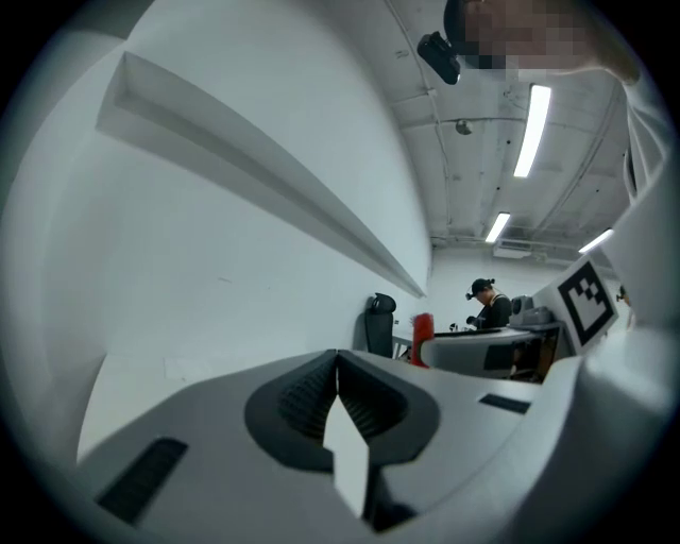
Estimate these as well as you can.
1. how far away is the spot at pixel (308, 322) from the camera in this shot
approximately 783 millimetres
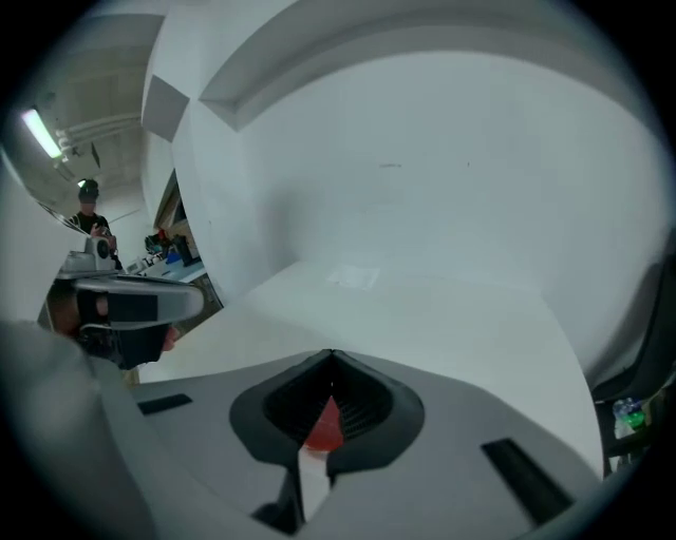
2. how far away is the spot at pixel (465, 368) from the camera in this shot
approximately 179 millimetres
